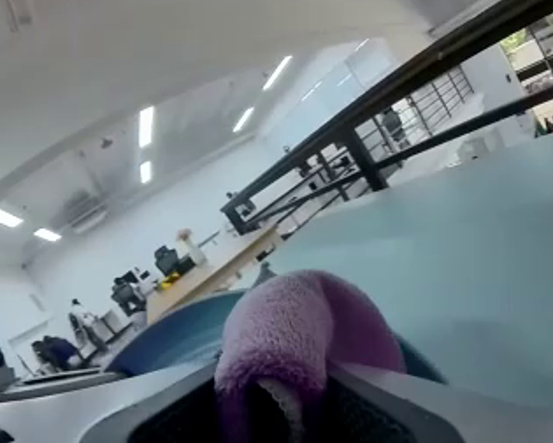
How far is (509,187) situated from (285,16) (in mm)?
3678

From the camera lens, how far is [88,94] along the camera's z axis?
5.945 ft

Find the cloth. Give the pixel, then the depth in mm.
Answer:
(290,348), 80 mm

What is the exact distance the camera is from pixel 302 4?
10.139ft

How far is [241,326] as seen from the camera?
0.09 metres

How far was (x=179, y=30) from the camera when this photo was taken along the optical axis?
2270 mm

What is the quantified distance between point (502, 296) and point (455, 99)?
6.42 metres

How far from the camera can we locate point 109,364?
0.16 meters

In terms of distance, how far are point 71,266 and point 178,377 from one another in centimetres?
651.4

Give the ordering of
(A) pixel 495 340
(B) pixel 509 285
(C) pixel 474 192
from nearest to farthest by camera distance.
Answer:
(A) pixel 495 340 < (B) pixel 509 285 < (C) pixel 474 192

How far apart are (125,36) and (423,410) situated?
302.8 centimetres

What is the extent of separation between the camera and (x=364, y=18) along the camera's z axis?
3.69m

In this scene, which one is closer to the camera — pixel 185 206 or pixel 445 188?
pixel 445 188

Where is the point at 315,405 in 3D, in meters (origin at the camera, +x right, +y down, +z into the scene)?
(0.013, 0.063, 0.079)

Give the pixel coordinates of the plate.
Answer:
(158,319)

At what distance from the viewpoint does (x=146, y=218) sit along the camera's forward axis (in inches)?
218.15

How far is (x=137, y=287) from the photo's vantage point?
488.5 cm

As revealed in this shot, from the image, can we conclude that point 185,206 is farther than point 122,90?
Yes

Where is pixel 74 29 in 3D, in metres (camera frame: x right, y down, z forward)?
(-1.857, -1.791, 1.774)
